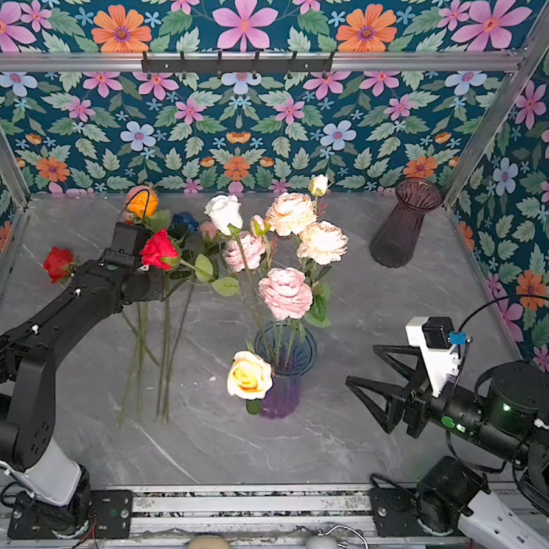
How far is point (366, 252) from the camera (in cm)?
110.4
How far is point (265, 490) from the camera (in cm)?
77.7
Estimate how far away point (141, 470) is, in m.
0.801
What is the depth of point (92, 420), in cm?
85.6
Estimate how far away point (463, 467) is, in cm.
67.3
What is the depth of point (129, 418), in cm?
85.9
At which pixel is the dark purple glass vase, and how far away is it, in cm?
(394, 244), 107.8 cm
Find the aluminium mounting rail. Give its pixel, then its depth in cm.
(315, 511), 76.7 cm
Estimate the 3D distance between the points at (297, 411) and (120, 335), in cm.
39.8
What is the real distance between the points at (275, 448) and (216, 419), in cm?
12.1
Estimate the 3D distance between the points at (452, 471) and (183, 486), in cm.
43.9
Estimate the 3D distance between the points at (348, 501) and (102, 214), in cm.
84.4
